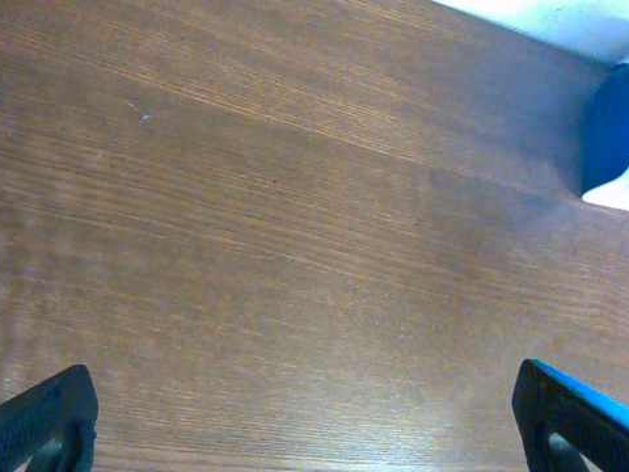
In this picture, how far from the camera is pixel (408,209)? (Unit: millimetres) 351 mm
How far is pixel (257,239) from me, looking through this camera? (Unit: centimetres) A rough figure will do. 32 cm
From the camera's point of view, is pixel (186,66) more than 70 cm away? no
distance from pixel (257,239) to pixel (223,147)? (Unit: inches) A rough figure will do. 3 in
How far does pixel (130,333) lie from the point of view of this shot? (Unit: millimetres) 290 mm
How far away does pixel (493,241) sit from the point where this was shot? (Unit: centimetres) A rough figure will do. 37 cm
